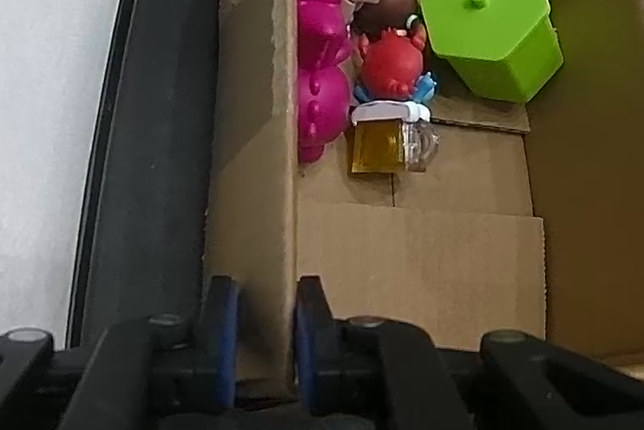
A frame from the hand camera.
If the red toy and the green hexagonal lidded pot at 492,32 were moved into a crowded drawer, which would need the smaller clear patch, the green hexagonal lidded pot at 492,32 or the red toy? the red toy
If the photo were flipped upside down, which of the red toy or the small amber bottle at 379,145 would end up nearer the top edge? the small amber bottle
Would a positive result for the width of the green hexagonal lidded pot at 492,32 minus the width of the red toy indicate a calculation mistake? no
